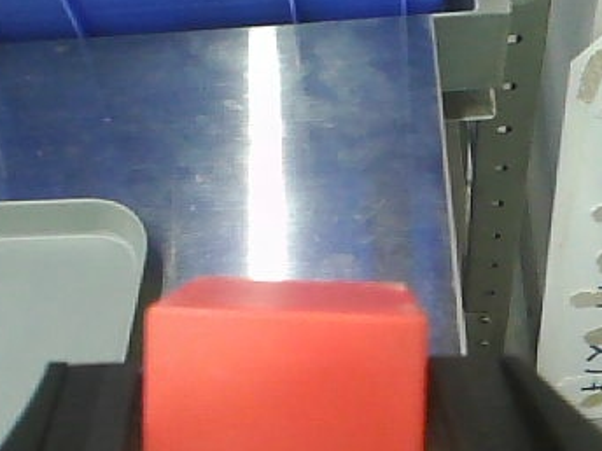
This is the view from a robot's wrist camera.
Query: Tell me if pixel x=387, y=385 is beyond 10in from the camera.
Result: no
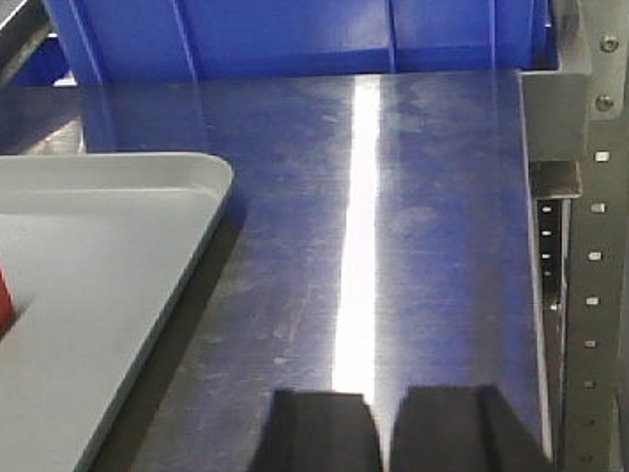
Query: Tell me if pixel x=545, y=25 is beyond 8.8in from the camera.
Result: yes
